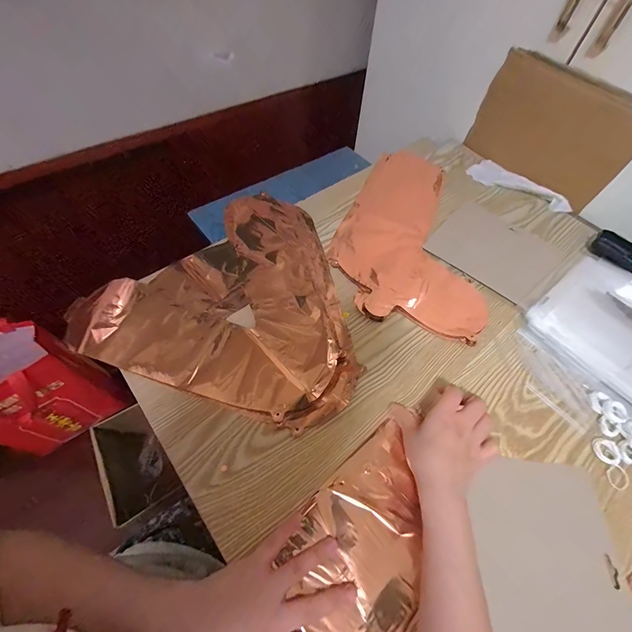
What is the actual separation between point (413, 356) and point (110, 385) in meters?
0.963

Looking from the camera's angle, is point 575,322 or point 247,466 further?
point 575,322

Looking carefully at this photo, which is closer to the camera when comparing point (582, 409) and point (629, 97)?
point (582, 409)

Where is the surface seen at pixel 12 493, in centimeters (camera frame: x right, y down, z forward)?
(-97.7, 57.1, 100.8)

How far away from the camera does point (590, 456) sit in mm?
375

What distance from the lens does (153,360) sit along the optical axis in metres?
0.404

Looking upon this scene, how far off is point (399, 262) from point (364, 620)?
1.458 ft

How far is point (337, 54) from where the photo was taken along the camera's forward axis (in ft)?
3.730

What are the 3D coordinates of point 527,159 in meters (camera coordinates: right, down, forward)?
(0.444, -0.327, 0.656)

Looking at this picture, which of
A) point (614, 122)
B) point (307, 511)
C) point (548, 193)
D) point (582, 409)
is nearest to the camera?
point (307, 511)

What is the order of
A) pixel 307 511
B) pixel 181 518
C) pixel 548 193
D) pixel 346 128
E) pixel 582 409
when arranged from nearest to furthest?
pixel 307 511 < pixel 582 409 < pixel 181 518 < pixel 548 193 < pixel 346 128

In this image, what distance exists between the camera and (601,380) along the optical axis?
16.72 inches

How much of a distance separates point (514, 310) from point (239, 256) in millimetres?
434

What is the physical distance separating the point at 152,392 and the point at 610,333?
634 millimetres

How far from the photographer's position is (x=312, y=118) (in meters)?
0.927

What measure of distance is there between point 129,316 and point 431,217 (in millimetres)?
540

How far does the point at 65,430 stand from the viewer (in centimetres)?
99.5

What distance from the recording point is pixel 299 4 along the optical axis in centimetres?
90.0

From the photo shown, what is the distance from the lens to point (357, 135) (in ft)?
3.362

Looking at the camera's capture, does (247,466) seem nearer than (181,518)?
Yes

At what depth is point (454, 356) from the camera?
0.437m

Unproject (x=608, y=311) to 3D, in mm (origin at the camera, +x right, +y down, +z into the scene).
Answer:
(441, -7, 472)

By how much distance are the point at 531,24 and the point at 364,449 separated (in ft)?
4.033
